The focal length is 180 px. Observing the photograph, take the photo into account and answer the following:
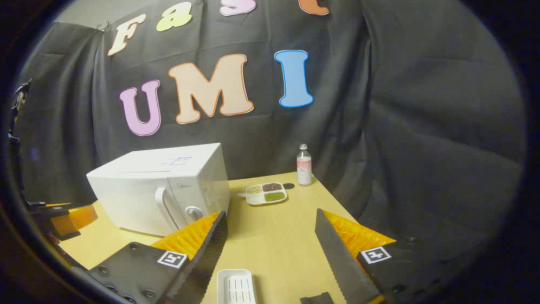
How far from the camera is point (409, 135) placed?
0.573 m

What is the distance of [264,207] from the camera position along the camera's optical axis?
599 millimetres

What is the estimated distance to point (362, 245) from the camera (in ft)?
0.266

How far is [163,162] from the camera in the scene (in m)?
0.431

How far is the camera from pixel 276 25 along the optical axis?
2.012ft

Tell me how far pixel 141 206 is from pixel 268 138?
2.005ft

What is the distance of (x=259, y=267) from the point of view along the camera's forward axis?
326 millimetres

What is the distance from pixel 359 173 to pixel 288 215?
572 millimetres

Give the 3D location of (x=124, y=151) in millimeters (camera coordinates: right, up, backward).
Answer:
(-763, -11, -676)

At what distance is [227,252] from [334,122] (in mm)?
764

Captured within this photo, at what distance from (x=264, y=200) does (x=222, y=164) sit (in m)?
0.217

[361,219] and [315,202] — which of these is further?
[361,219]

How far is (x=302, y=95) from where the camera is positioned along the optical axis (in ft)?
2.455

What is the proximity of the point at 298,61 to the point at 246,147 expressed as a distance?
51.5 centimetres

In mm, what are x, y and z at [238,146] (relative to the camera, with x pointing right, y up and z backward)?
(-145, 29, -793)

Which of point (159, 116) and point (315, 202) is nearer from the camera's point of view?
point (315, 202)

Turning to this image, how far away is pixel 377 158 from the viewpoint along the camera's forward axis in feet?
2.584

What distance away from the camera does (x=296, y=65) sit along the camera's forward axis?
694 mm

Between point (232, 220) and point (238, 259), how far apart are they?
18.8cm

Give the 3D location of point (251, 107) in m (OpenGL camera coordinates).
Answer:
(-0.079, 0.220, -0.737)

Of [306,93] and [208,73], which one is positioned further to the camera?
[306,93]
